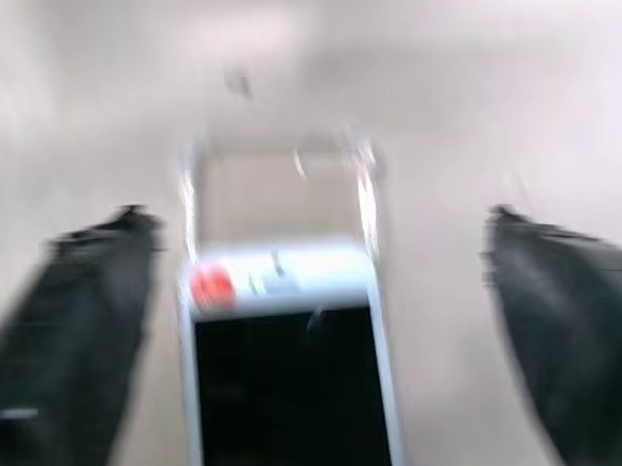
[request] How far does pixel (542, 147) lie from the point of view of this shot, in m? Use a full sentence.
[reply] Relative to the camera, pixel (542, 147) sits at a depth of 0.186 metres.
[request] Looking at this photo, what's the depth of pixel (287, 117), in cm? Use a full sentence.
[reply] The distance between the lens and pixel (287, 117) is 17.8 centimetres.
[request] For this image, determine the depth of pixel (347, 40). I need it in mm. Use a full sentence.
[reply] From where the picture was taken, pixel (347, 40) is about 185 millimetres away.
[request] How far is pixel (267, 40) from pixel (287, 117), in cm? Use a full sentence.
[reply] The estimated distance from pixel (287, 117) to pixel (267, 40) is 2.7 centimetres.
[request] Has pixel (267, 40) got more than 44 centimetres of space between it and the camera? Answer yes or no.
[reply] No
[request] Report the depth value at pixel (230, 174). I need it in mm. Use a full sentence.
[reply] The camera sees pixel (230, 174) at a depth of 171 millimetres.
